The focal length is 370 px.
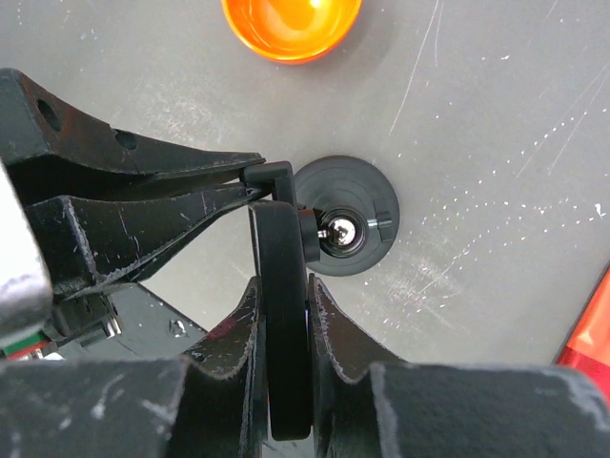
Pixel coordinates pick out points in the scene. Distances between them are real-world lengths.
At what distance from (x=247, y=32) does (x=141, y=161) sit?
229 mm

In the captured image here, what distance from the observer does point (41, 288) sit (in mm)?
76

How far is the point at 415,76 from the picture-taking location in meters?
0.340

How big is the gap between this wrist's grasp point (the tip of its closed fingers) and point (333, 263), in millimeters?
210

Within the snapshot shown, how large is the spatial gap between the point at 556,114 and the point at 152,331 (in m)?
0.438

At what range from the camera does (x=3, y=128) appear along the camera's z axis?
0.260 ft

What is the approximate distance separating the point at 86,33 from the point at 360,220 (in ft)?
1.066

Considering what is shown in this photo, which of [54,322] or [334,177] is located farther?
[334,177]

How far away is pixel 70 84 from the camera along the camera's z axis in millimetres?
370

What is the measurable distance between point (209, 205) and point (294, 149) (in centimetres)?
22.4

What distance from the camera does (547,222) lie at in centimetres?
34.1

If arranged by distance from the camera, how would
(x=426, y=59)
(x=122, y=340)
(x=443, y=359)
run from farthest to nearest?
1. (x=122, y=340)
2. (x=443, y=359)
3. (x=426, y=59)

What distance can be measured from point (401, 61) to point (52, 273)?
33.9 centimetres

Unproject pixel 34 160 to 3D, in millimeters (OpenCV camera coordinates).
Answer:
(-60, -16, 82)

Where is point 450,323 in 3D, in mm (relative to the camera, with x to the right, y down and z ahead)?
(140, 88, 358)

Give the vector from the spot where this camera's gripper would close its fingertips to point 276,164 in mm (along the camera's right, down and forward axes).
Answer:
(-9, -50, 19)

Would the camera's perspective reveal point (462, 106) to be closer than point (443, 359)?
Yes

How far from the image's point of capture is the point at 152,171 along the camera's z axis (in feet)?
0.409

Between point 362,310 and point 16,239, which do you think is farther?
point 362,310

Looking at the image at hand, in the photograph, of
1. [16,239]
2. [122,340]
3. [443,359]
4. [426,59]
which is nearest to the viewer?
[16,239]

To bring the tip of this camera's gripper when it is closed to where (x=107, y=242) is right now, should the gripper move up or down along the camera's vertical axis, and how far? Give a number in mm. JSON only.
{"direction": "up", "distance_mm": 18}

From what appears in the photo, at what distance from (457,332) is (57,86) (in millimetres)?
464

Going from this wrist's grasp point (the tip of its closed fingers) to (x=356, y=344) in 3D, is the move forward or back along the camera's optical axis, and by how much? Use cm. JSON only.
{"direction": "back", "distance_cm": 6.7}

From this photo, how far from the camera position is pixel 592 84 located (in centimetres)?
32.6

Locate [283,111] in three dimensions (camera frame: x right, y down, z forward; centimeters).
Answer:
(-2.0, -11.4, 35.3)

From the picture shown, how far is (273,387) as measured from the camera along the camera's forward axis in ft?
0.335

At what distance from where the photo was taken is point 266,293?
0.330ft
